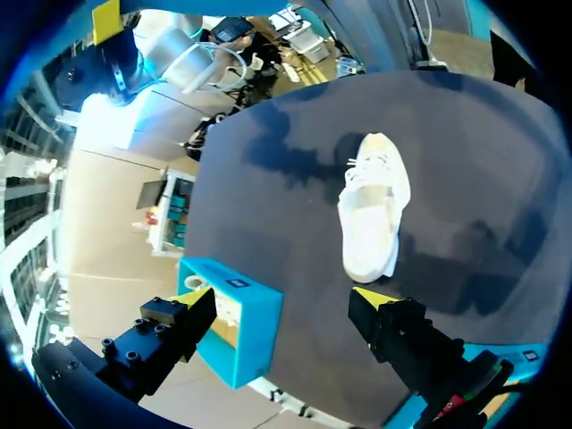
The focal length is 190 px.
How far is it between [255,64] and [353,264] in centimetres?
216.7

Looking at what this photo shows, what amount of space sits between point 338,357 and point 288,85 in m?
2.251

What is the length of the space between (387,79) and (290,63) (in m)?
1.839

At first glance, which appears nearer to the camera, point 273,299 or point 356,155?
point 356,155

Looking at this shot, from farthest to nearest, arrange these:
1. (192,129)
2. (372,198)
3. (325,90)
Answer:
(192,129), (325,90), (372,198)

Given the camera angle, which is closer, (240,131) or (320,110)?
(320,110)

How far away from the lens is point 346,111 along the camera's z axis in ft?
1.378

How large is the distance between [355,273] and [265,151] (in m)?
0.470

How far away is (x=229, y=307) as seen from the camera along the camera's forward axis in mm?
471

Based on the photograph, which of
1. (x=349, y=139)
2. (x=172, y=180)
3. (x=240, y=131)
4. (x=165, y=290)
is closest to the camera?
(x=349, y=139)

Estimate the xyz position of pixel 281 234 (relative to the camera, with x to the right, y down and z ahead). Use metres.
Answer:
(-0.008, 0.041, 0.495)

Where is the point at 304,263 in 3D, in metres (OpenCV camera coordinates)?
(0.048, 0.105, 0.441)

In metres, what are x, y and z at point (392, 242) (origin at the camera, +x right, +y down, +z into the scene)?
(0.169, 0.037, 0.258)

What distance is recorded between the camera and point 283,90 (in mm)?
1731

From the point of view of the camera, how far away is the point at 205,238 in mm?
739

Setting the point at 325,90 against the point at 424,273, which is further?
the point at 325,90

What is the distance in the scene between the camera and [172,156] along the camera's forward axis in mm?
1795

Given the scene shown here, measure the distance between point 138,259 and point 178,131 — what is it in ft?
5.456

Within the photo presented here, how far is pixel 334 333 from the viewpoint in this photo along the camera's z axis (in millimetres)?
361

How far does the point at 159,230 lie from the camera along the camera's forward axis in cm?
143.3

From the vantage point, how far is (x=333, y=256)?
0.397 meters

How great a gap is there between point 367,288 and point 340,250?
102 mm

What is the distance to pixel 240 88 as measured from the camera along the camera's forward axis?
1830 mm
